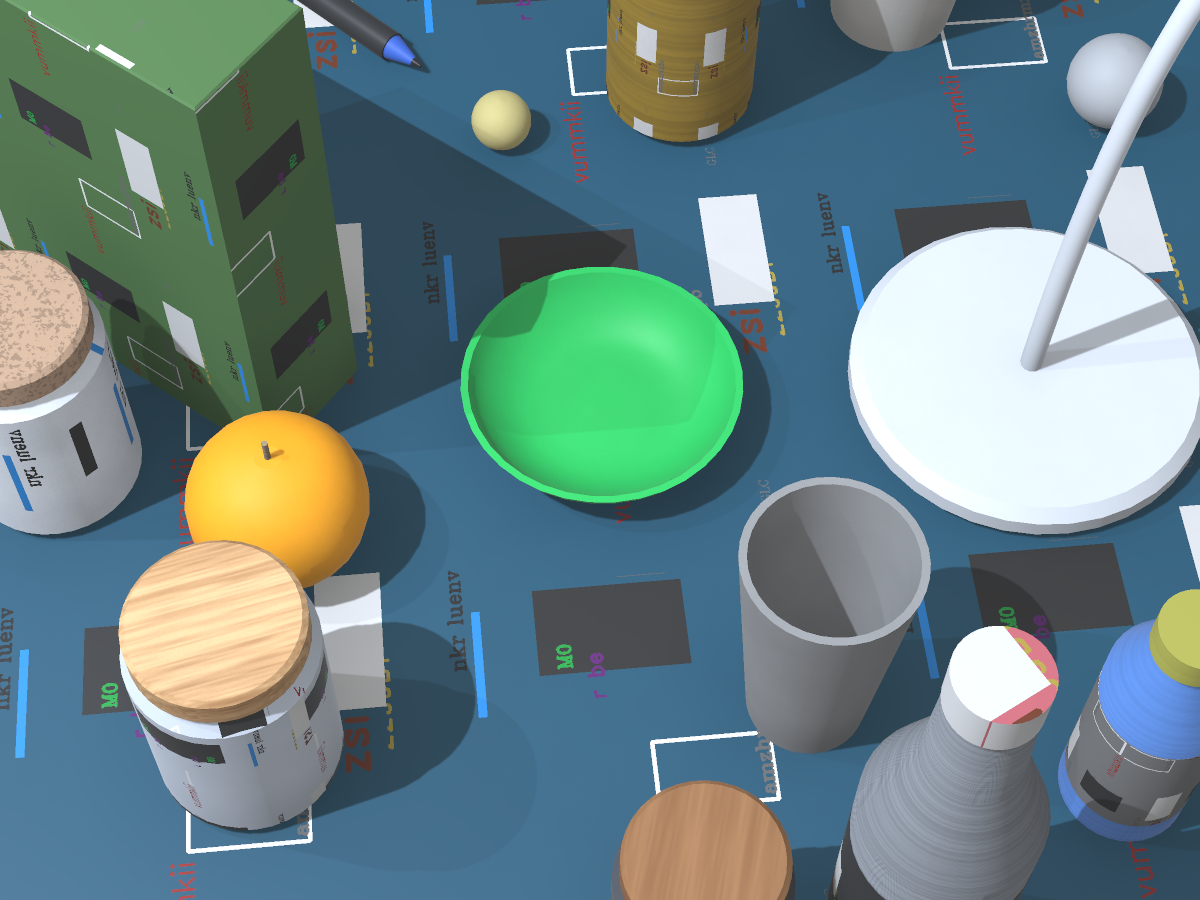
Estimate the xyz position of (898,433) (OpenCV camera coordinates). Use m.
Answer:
(0.122, -0.007, 0.892)

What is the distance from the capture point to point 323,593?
34.30 inches

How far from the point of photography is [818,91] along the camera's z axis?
101.2cm

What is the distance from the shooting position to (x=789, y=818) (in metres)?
0.82

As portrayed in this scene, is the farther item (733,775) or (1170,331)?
(1170,331)

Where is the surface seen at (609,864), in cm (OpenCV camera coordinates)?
(0.4, 15.4, 81.3)

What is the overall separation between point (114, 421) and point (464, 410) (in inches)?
5.48

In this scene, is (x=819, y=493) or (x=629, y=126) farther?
(x=629, y=126)

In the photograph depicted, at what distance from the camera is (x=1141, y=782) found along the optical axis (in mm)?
774

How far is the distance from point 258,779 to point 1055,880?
29.6cm

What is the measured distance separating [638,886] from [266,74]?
29.9 cm

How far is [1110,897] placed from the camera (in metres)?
0.81

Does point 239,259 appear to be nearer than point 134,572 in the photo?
Yes

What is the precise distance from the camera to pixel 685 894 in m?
0.70

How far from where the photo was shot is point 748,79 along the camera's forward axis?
0.98m

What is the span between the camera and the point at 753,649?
780 millimetres

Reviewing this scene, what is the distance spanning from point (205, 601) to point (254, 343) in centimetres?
12.7

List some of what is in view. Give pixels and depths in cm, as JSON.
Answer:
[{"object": "bottle", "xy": [957, 784], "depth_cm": 63.0}]
